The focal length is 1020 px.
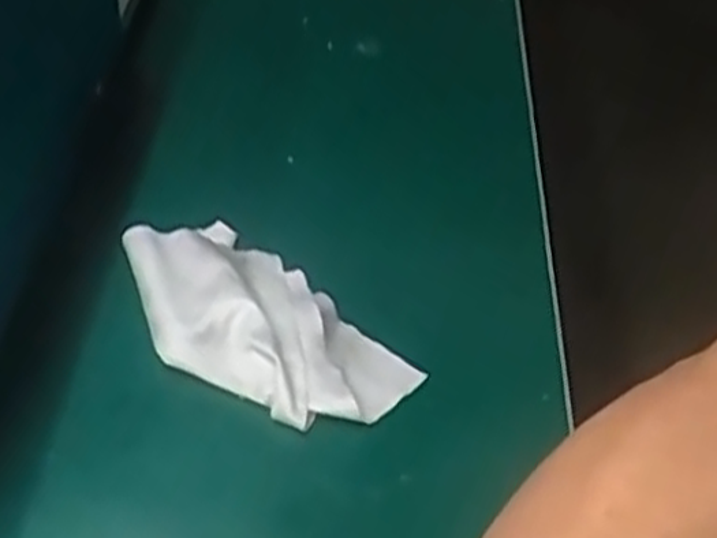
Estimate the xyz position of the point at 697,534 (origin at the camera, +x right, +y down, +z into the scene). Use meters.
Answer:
(0.091, 0.072, 0.279)

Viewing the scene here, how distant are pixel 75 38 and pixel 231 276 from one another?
162 millimetres

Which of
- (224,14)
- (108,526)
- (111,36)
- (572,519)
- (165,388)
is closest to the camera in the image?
(572,519)

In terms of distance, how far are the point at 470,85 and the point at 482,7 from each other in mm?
56

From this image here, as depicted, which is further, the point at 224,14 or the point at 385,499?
the point at 224,14

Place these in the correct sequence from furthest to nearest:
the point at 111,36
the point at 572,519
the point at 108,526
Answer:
the point at 111,36
the point at 108,526
the point at 572,519

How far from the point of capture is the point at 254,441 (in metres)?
0.373

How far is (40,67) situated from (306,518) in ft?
0.839

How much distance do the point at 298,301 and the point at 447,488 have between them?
10.3cm

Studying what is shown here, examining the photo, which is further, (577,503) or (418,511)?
(418,511)

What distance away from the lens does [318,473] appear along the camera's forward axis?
367mm

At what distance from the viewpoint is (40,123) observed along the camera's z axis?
1.545 feet

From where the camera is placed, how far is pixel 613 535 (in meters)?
0.275

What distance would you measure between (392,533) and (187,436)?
0.083 metres

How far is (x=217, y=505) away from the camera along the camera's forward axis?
1.178 ft

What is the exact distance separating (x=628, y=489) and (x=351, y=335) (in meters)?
0.151

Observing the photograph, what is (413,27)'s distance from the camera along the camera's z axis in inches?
23.20

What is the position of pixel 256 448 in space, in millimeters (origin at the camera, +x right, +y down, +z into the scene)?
(-38, 66, 372)

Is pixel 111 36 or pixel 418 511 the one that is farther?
pixel 111 36

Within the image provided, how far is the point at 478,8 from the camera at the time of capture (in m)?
0.574

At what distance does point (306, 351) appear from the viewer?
39.6 centimetres

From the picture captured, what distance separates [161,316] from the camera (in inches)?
15.75

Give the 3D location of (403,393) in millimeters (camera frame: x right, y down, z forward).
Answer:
(17, 48, 393)
